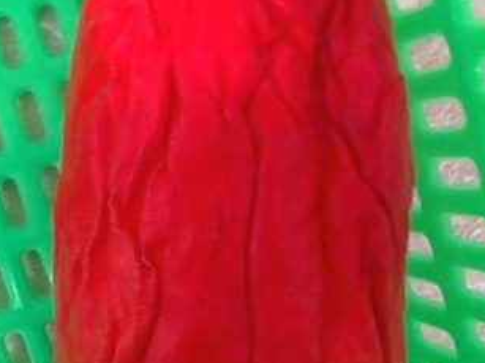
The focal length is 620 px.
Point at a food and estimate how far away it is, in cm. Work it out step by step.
Position in the image: (233, 198)
Edge pixels: (55, 217), (406, 220)
Span in pixels = √((406 − 55)² + (220 − 217)²) = 351 px
Actual span ≈ 4.6 cm
Depth = focal length × actual span / span in pixels = 620 × 4.6 / 351 = 8.1 cm
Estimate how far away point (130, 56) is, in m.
0.078
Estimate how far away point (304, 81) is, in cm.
7.8
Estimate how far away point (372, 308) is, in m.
0.077
